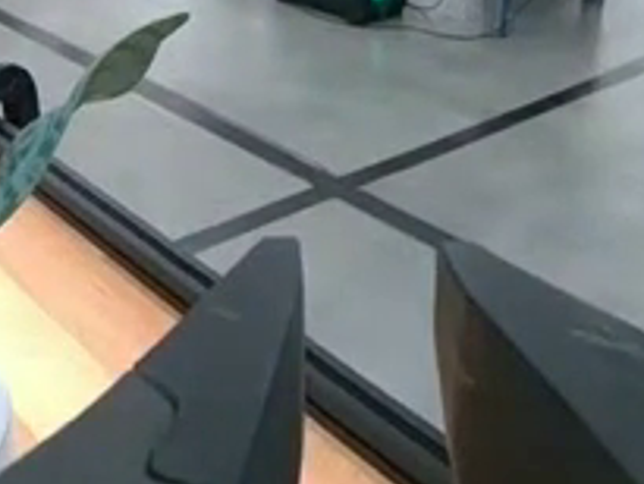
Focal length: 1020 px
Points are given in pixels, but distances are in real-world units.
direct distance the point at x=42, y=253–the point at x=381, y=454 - 244 millimetres
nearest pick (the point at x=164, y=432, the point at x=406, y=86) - the point at x=164, y=432
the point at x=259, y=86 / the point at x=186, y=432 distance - 3067 millimetres
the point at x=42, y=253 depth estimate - 570 millimetres
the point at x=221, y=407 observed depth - 74 millimetres
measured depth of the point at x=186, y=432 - 69 millimetres
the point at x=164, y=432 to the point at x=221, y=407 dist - 6 millimetres
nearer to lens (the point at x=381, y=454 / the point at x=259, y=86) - the point at x=381, y=454
